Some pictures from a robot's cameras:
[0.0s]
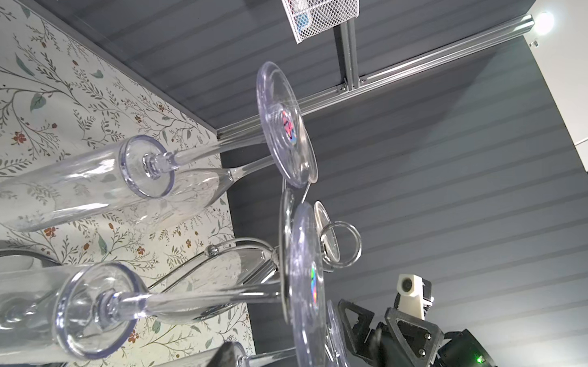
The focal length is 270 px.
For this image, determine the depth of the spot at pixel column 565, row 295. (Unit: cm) 61.4 centimetres.
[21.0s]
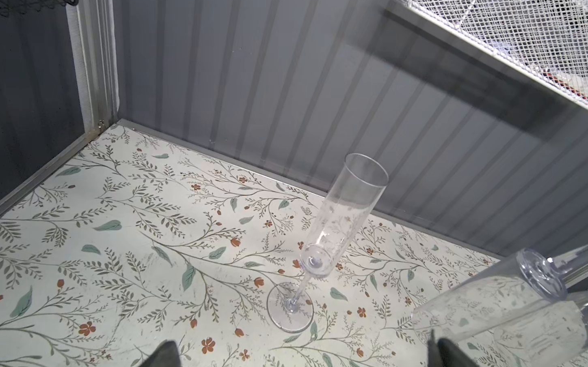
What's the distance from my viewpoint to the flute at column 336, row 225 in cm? 27.1 centimetres.
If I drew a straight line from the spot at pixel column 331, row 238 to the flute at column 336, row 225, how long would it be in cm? 2.1 centimetres.
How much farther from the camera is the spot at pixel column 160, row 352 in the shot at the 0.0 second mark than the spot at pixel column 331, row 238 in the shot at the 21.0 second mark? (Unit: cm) 16.4 centimetres.
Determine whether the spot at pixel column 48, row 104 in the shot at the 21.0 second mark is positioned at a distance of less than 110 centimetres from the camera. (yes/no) Yes.
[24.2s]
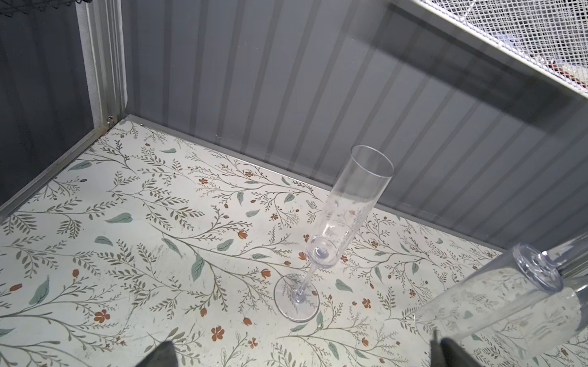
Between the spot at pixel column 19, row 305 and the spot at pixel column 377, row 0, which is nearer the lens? The spot at pixel column 19, row 305.
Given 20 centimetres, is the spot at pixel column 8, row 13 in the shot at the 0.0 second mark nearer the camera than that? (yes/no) No.
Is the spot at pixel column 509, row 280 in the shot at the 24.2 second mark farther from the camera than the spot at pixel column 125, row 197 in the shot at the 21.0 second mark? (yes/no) No.
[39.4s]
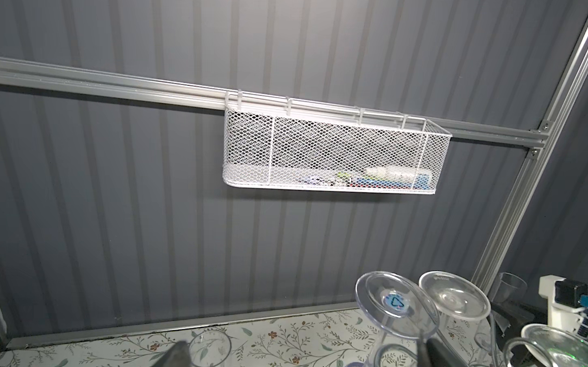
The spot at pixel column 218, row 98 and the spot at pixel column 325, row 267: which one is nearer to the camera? The spot at pixel column 218, row 98.
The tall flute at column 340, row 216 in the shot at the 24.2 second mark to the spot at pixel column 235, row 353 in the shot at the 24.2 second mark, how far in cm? 20.4 centimetres.
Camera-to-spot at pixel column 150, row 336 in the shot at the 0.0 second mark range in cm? 44.1 centimetres.
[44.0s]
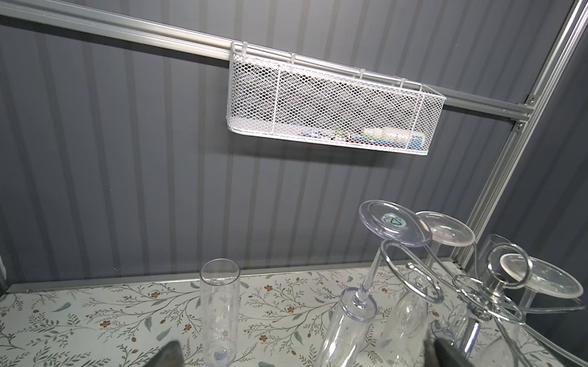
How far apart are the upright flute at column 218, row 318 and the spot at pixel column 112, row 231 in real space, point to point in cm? 39.1 centimetres.
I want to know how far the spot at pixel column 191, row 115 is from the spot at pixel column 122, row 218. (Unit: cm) 25.2 centimetres.
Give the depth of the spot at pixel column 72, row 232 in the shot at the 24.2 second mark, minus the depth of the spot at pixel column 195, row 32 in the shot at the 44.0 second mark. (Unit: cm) -10.4 centimetres.
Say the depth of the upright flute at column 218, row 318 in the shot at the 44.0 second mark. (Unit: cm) 32.4 centimetres.
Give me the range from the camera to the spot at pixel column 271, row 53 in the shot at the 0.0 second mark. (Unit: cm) 66.6 centimetres.
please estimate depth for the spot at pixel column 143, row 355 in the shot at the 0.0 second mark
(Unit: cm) 41.8 centimetres.
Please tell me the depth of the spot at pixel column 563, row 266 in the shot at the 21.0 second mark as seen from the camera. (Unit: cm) 20.8 centimetres.
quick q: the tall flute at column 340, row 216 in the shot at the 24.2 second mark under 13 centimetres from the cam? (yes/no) No.
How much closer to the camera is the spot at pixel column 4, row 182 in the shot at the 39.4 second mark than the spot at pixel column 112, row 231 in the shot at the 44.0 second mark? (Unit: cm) 11.9 centimetres.
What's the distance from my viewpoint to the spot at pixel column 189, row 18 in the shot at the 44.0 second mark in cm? 47.1 centimetres.
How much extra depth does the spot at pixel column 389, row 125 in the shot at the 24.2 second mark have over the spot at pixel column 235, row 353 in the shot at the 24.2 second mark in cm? 23.2 centimetres.
